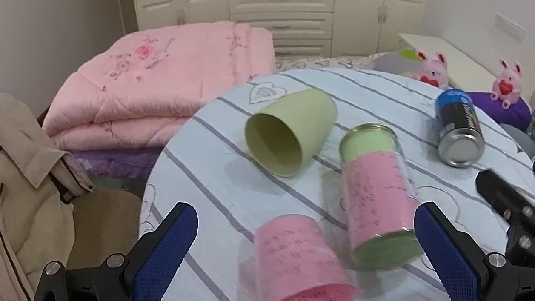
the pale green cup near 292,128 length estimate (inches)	4.5
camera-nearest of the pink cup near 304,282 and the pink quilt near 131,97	pink cup
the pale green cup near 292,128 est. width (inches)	2.9
